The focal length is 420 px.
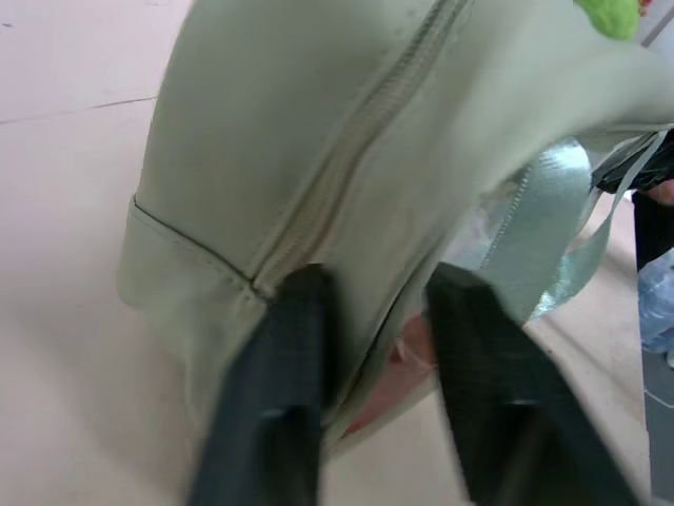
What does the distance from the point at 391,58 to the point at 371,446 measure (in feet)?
0.407

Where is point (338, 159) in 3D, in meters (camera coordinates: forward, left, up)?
(0.090, 0.000, 0.020)

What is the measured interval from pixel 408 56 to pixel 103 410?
0.475 feet

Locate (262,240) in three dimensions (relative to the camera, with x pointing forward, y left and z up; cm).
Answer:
(10.9, 2.0, 0.3)

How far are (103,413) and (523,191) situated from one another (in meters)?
0.150

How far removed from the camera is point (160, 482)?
134mm

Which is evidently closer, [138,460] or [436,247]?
[436,247]

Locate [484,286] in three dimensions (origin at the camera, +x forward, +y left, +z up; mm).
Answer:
(80, -28, -6)

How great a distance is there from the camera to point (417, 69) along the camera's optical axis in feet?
0.260

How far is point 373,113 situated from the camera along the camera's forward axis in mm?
84

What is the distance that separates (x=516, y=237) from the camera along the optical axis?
0.120 metres

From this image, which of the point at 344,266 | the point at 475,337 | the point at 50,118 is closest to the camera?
the point at 475,337

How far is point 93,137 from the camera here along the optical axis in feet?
0.745

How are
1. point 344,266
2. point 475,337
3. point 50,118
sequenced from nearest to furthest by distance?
point 475,337, point 344,266, point 50,118

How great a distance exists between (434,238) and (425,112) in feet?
0.081

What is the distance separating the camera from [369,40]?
8.2 cm

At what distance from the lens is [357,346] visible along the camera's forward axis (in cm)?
8.1

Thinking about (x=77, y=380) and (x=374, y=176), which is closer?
(x=374, y=176)

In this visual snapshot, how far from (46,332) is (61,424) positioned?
0.117 ft

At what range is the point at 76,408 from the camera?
0.139 metres

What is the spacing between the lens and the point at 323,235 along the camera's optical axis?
0.315 feet

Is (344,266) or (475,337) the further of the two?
(344,266)
